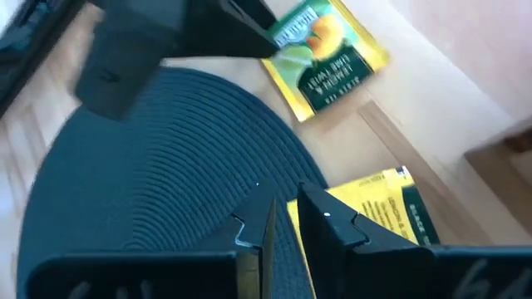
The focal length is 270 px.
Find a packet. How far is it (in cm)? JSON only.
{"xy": [329, 56], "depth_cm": 17.7}
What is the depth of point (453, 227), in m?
0.140
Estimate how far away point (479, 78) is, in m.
0.142
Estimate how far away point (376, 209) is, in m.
0.147
